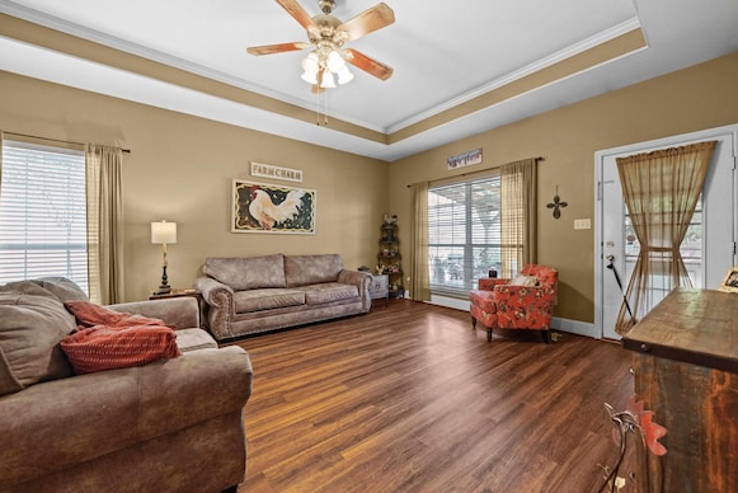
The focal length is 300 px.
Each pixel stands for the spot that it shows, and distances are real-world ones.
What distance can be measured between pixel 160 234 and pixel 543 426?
12.9ft

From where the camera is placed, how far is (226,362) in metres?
1.26

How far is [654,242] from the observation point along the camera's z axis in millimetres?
2955

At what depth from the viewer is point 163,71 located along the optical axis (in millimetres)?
3033

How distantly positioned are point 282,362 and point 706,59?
4.72 m

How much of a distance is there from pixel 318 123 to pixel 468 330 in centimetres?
342

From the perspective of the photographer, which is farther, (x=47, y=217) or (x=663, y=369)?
(x=47, y=217)

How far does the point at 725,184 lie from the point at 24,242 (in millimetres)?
6642

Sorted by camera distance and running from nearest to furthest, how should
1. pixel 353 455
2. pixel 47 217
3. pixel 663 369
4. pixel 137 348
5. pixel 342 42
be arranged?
pixel 663 369 → pixel 137 348 → pixel 353 455 → pixel 342 42 → pixel 47 217

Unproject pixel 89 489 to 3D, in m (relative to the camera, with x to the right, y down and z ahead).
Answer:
(-0.94, 0.82, 1.03)

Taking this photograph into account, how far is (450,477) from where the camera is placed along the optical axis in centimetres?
143

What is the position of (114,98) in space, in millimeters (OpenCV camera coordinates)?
(-2907, -1698, 3346)

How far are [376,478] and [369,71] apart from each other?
9.74 ft

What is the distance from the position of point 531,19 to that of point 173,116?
13.4 ft

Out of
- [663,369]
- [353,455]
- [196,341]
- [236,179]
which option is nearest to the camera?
[663,369]

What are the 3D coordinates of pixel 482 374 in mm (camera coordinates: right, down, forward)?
(925, 1039, 2463)

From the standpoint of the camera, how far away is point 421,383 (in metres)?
2.33

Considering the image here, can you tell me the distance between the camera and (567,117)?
11.6 ft

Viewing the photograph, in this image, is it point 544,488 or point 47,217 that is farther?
point 47,217

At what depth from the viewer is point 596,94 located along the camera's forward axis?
3.28 metres

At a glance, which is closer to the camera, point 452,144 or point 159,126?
point 159,126

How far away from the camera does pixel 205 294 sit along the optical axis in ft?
11.1

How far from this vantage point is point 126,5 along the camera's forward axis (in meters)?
2.37
